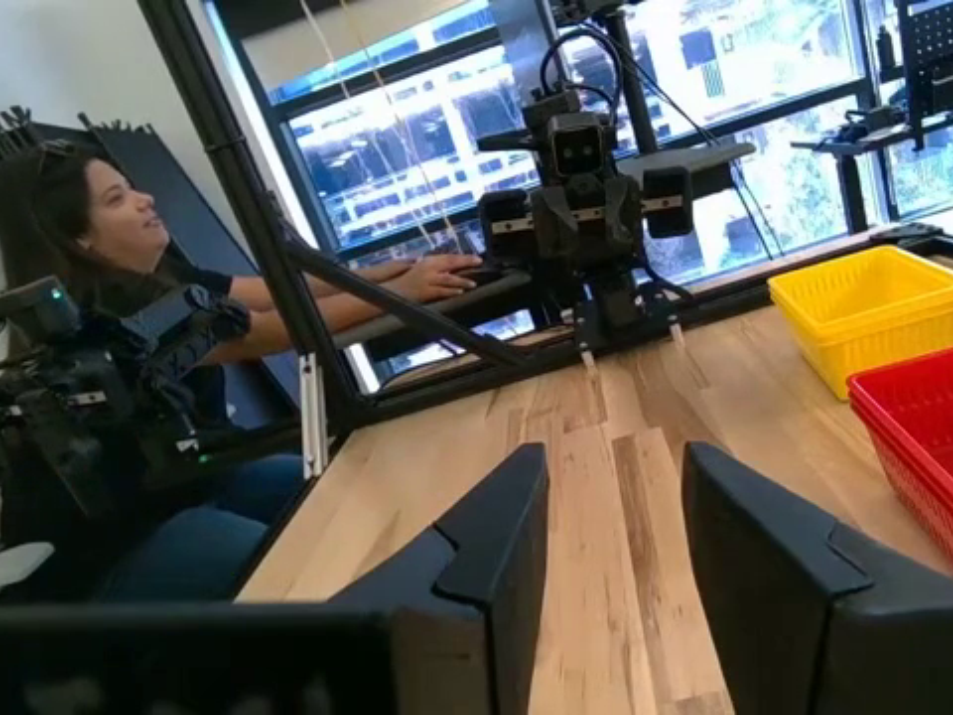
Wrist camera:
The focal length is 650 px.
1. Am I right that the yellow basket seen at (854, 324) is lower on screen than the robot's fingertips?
No.
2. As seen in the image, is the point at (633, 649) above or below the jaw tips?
In the image, the point at (633, 649) is below the jaw tips.
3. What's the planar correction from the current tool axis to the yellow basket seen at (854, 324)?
It's 211 mm to the right and 88 mm down.
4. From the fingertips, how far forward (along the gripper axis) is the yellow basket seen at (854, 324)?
361 mm or so.
